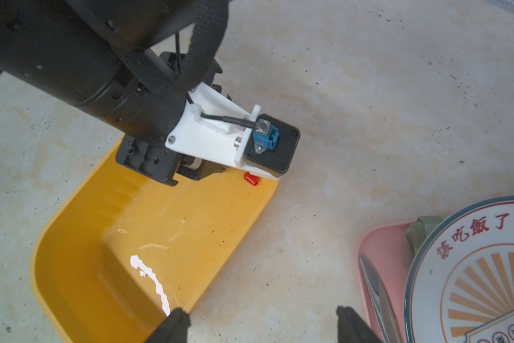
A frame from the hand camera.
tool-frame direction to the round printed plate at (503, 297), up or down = Down
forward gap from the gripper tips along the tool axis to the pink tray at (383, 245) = 121 mm
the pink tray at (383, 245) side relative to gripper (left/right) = Right
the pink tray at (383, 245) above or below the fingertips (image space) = Above
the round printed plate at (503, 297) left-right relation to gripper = Right
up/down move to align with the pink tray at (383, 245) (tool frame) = Down: 73 mm
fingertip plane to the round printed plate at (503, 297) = 77 mm
